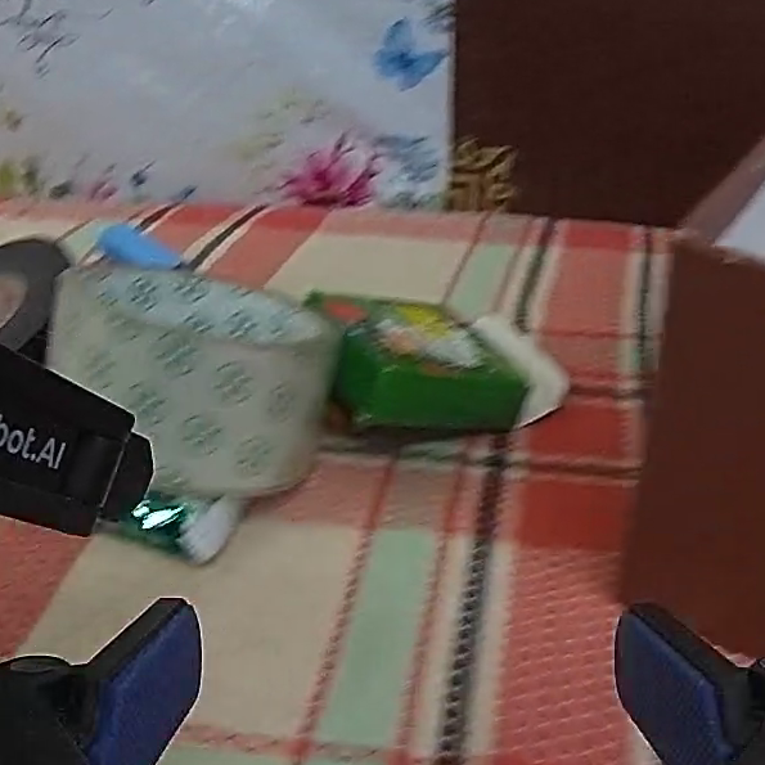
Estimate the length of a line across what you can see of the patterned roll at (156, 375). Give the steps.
Real span ≈ 8.1 cm
Edges: (50, 351), (323, 413)
Apparent span = √((323 − 50)² + (413 − 351)²) = 280 px
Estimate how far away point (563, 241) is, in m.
0.447
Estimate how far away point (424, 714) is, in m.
0.210
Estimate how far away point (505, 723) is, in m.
0.208
